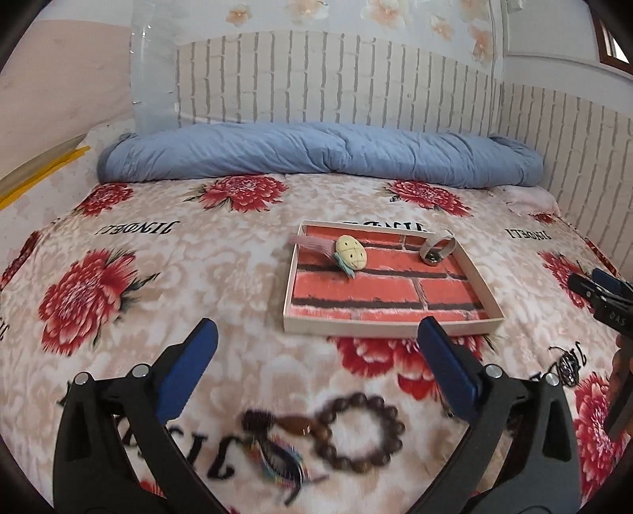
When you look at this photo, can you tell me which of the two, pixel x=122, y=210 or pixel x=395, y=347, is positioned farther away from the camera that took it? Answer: Probably pixel x=122, y=210.
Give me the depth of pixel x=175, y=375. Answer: Its depth is about 67 mm.
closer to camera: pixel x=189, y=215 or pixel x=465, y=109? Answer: That's pixel x=189, y=215.
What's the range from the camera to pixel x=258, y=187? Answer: It's 678 mm away.
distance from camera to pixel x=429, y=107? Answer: 1041 mm from the camera.
